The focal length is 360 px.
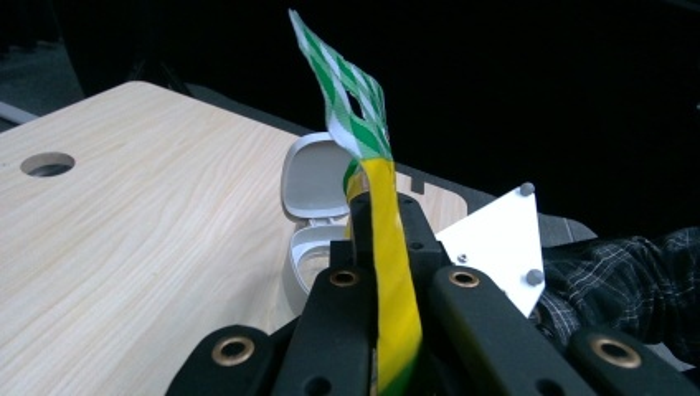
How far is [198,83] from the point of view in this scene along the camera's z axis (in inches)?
58.51

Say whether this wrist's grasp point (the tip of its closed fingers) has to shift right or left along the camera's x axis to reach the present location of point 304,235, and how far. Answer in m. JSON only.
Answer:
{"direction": "left", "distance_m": 0.047}

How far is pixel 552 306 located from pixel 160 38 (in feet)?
5.152

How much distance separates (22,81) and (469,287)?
235.0 cm

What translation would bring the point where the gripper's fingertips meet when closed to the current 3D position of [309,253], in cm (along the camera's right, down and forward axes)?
(-4.4, 3.9, 19.2)

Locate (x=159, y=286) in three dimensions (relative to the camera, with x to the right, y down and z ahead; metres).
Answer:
(-0.180, 0.083, 0.335)

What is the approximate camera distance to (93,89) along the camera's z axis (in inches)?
55.95

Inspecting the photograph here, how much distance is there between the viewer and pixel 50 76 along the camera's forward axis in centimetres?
178.9

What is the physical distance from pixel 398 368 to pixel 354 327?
1.2 centimetres

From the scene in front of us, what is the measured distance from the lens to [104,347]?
0.284m

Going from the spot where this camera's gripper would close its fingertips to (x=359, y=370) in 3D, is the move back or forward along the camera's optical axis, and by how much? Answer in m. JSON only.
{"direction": "back", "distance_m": 0.061}

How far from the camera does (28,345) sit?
27.2cm

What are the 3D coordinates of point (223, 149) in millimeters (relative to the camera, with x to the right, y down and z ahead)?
(-185, -71, 522)

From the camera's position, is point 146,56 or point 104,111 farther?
point 146,56

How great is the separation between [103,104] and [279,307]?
1.413ft

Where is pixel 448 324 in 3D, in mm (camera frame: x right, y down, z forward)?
(18, 23, 64)

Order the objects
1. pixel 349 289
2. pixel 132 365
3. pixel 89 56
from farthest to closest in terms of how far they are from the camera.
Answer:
pixel 89 56 > pixel 132 365 > pixel 349 289

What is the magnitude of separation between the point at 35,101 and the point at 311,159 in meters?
1.977

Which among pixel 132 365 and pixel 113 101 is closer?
pixel 132 365

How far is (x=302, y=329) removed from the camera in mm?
61

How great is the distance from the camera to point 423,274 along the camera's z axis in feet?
0.270

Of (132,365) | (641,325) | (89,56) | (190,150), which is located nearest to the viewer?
(132,365)

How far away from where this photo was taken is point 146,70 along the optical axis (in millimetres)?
1405

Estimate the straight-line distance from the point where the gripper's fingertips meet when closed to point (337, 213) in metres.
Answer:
0.202

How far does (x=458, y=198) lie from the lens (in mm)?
575

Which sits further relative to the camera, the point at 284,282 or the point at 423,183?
the point at 423,183

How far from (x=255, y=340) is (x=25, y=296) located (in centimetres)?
35.5
